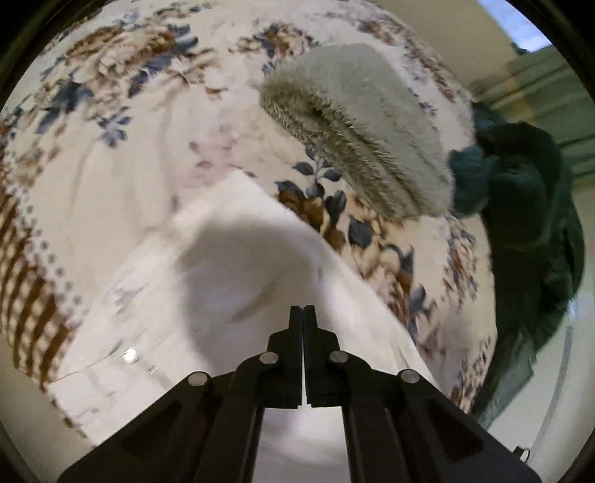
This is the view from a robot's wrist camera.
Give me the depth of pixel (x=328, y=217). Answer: 0.292 m
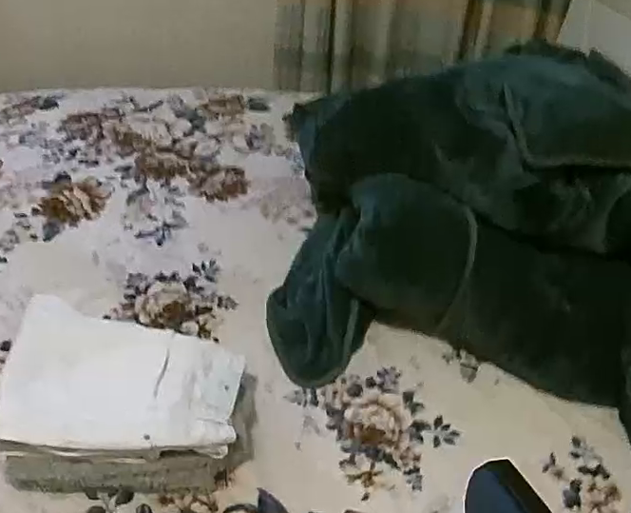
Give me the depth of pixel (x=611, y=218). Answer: 0.857 m
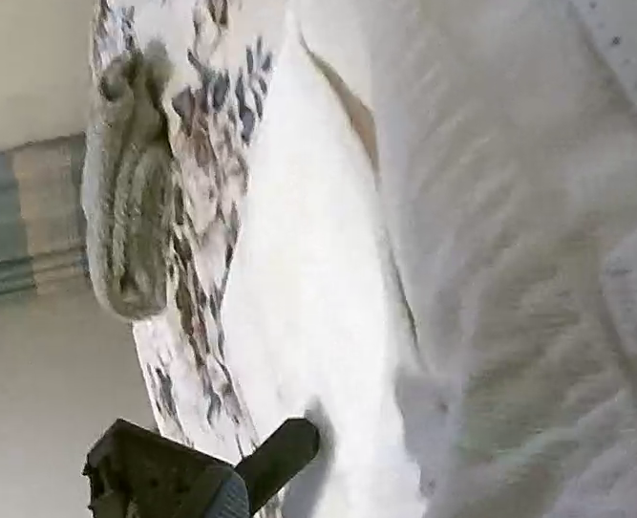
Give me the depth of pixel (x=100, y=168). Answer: 0.801 m
